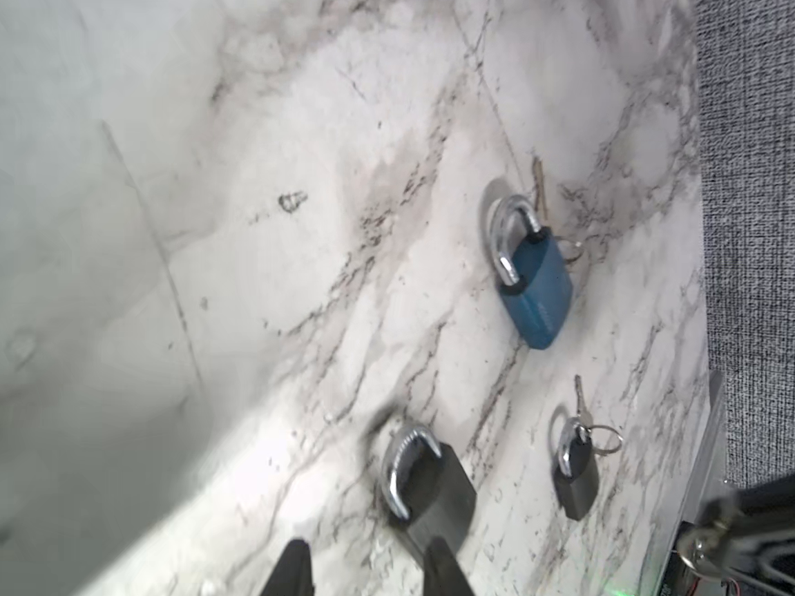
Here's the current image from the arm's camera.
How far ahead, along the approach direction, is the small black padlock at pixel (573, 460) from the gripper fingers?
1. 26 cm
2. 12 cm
2

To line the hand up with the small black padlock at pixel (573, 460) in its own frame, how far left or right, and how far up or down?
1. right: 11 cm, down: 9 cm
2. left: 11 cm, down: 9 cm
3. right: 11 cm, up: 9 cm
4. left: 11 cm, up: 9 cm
1

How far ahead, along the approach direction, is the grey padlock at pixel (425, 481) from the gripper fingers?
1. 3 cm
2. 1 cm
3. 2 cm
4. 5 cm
4

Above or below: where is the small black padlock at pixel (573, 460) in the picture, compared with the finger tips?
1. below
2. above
2

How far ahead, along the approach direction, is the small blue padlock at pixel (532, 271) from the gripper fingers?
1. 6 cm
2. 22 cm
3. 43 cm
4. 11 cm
4

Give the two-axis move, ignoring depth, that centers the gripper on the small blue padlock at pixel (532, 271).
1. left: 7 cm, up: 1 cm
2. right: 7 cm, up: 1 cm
2

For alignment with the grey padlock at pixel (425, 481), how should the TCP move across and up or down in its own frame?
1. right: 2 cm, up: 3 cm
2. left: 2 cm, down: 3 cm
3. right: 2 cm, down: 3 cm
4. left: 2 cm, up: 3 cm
3

